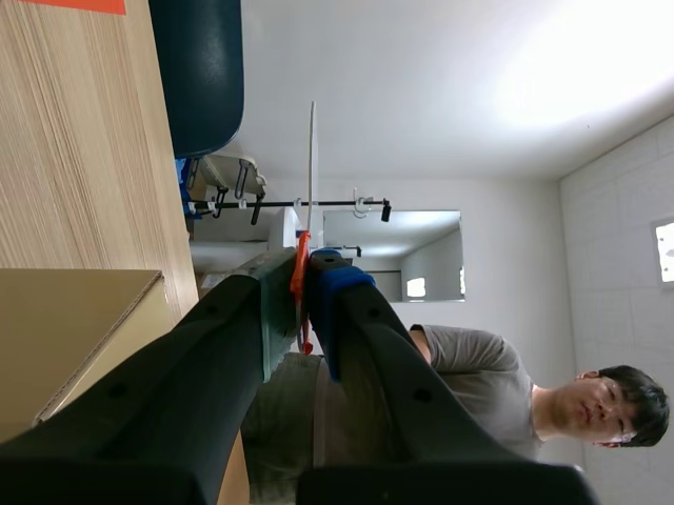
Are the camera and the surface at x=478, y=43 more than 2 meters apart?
No

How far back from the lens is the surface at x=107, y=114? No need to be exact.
0.3 meters

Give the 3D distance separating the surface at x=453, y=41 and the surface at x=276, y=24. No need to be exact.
0.6 meters

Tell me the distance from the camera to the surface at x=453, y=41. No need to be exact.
1.3 meters

